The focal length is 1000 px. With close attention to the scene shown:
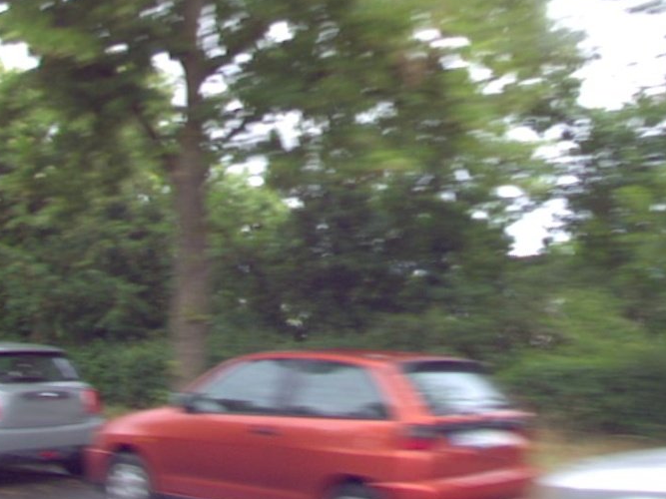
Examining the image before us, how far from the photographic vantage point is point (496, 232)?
17.3 meters

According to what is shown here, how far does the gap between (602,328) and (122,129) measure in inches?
265

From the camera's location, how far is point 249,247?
16.6m

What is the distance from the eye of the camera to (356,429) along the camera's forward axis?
642 centimetres

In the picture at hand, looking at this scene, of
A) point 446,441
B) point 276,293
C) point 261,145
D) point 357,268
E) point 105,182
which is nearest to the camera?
point 446,441

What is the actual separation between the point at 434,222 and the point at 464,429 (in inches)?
432

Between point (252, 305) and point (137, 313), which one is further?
point (137, 313)

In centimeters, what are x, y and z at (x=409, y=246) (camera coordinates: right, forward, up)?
(132, 1702, 5)

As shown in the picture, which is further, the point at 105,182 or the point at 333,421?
the point at 105,182

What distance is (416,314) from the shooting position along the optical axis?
1722cm

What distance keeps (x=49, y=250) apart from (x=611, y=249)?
36.3 feet

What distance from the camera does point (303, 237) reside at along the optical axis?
16.7m

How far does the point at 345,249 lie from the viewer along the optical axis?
52.9 ft

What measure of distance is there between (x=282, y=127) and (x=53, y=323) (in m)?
10.6

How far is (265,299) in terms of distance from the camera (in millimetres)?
17228

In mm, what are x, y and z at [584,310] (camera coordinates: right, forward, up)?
(3378, 13323, -802)

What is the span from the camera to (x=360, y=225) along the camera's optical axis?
16772 millimetres

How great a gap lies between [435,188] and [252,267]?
3.51 m

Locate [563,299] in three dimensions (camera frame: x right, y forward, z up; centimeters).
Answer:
(341, 1471, -73)

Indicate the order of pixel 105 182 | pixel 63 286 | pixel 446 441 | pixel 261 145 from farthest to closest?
pixel 63 286 > pixel 105 182 > pixel 261 145 > pixel 446 441

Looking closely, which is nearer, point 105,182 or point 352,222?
point 105,182

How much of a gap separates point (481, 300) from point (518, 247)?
1.57 m

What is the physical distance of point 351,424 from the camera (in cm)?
645
